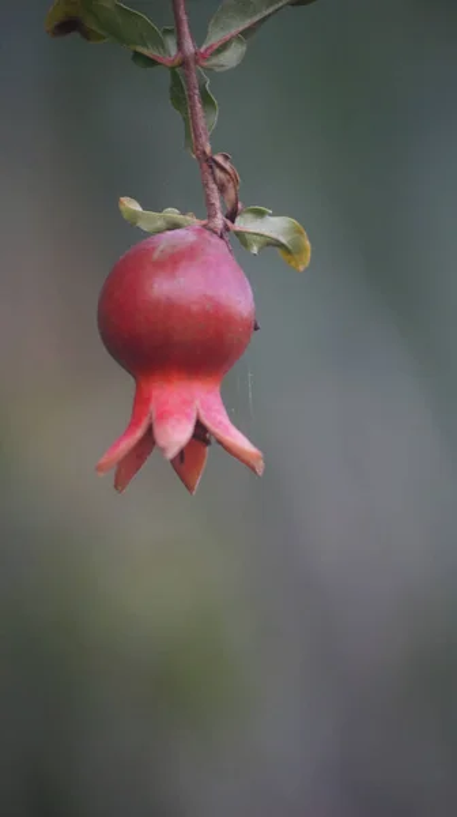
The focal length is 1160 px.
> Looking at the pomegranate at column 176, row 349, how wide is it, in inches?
1.2 in or so.
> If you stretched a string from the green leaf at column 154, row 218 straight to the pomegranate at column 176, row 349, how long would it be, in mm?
About 39 mm.
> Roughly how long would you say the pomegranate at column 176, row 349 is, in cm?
My estimate is 6.0 cm.
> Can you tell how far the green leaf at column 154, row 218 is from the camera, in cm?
Around 28.3 cm.
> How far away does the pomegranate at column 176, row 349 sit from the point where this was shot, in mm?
264 mm.
